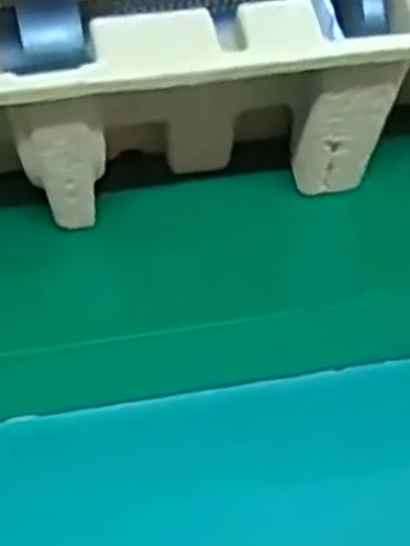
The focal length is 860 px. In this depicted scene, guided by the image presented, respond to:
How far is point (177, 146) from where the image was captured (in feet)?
1.462

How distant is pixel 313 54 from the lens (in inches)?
14.44

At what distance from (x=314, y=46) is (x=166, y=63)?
0.062 meters

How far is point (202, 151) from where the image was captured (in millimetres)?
452

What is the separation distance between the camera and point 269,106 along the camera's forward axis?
43.5cm

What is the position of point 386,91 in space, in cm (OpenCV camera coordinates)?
(8.2, -8.0, 39.6)

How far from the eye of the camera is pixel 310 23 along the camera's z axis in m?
0.371

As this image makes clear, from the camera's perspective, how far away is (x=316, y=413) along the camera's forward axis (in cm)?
39.9

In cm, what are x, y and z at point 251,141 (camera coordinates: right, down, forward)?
(2.5, -6.7, 45.6)

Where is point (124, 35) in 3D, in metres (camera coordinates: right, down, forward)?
(-0.031, -0.092, 0.360)

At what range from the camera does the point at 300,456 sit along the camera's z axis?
39.4cm

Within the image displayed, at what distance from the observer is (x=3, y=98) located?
13.72 inches

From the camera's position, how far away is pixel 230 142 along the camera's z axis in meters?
0.450

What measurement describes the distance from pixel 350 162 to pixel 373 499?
0.168 m
